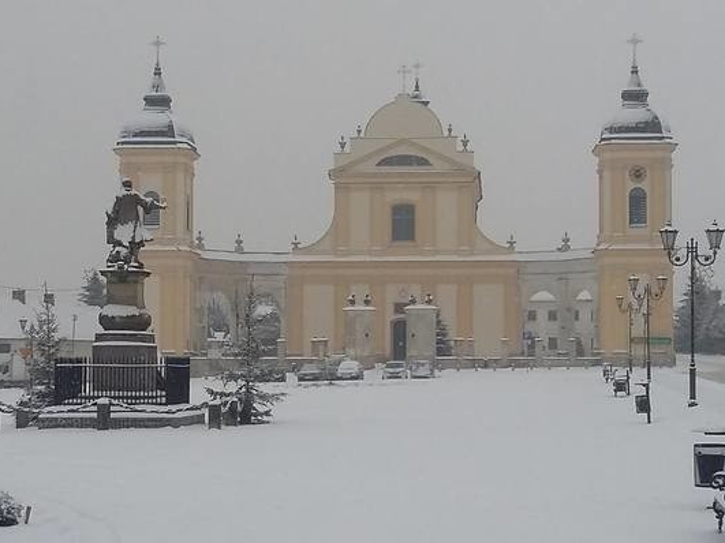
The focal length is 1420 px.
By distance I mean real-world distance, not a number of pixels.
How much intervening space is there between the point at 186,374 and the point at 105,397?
5.77 ft

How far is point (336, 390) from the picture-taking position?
133 feet

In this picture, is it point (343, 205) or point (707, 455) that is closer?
point (707, 455)

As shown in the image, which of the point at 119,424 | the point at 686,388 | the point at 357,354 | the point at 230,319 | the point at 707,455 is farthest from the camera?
the point at 230,319

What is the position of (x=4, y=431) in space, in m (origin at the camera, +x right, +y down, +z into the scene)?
(-5.78, 2.59, 22.91)

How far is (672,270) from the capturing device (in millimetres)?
66371

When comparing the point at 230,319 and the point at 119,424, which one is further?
the point at 230,319

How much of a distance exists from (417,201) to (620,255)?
35.9ft

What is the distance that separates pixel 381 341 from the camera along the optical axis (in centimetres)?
7026

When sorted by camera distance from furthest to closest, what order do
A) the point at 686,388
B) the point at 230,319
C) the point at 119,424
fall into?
the point at 230,319 > the point at 686,388 > the point at 119,424

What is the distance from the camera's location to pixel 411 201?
7090cm

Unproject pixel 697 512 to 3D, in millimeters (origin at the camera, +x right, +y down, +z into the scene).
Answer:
(2837, 2044, 12063)

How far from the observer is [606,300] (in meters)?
65.5

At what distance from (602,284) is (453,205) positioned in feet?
29.4

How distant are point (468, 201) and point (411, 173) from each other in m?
3.16

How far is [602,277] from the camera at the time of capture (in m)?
66.1

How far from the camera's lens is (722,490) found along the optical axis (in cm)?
1076

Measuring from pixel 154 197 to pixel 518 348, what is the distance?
62.8 ft

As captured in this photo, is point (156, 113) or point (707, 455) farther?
point (156, 113)

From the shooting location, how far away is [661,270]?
6536cm

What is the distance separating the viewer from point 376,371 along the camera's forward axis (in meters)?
61.0

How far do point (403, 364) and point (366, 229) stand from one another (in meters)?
16.1

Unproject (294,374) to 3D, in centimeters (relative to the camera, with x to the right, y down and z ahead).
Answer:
(-292, 441, 6070)
